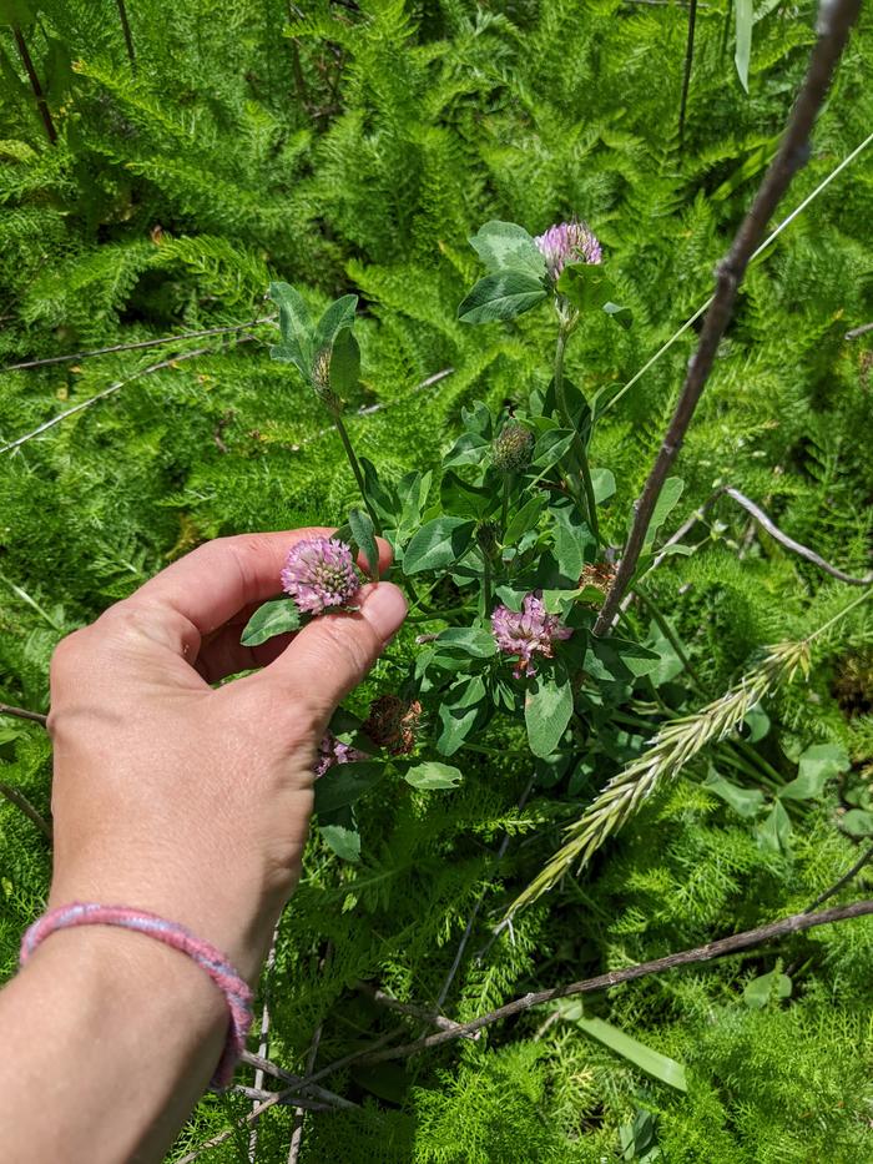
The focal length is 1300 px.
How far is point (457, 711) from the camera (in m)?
0.429
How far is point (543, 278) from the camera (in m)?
0.370
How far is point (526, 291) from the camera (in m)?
0.373
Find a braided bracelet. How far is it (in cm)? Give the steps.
Location: (171, 938)
Edge pixels: (61, 906), (251, 1018)
Apparent size = √((251 - 61)² + (1018 - 906)²) = 221 px
True size ≈ 6.0 cm
Depth = focal length · true size / apparent size = 1300 · 6.0 / 221 = 35.3 cm
